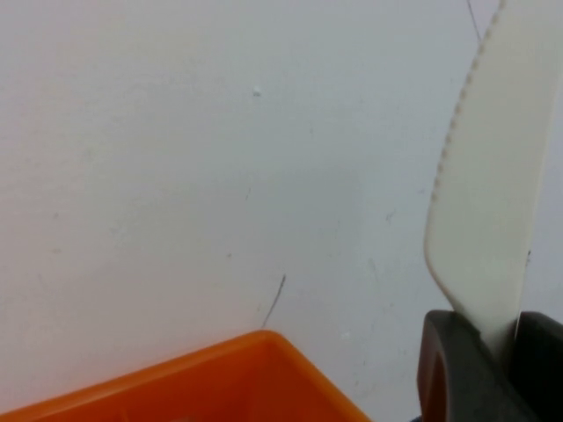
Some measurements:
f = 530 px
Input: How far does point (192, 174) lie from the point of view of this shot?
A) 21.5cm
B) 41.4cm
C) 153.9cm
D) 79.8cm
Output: A)
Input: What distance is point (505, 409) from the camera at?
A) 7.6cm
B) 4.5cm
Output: A)
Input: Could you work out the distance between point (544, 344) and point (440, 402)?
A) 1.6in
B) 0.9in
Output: B)
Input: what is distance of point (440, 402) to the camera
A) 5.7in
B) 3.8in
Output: B)
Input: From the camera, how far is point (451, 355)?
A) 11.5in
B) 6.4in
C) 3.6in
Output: C)
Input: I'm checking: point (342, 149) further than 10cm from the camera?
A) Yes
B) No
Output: A)
